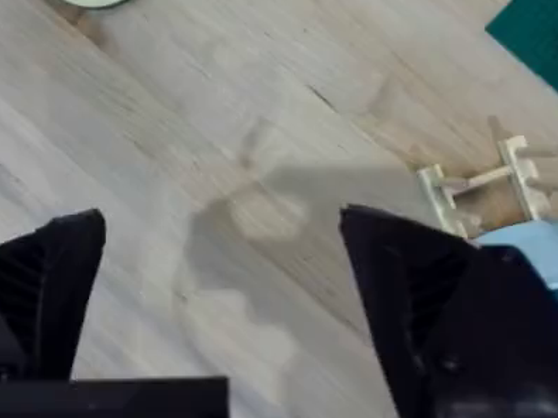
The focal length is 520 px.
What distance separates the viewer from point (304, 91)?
0.441 m

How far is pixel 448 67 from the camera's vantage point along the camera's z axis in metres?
0.442

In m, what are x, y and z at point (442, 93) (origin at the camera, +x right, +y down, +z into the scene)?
(0.134, -0.096, 0.443)

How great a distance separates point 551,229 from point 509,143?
0.239 feet

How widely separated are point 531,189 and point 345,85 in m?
0.168

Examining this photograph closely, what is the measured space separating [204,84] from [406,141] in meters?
0.178

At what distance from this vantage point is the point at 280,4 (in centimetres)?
43.6

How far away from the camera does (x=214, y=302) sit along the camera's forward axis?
0.451 m

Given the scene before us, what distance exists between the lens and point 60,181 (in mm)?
443

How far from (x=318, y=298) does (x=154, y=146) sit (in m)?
0.193

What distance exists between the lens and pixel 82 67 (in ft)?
1.432

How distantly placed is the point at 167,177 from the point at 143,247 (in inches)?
2.60

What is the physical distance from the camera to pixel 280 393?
1.498 feet

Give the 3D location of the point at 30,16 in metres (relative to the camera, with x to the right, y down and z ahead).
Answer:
(-0.222, -0.173, 0.433)

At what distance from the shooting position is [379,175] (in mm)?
446

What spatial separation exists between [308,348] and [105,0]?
34.8 cm

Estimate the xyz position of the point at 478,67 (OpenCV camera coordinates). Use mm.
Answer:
(162, -118, 442)

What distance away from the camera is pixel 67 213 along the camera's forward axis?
444 millimetres
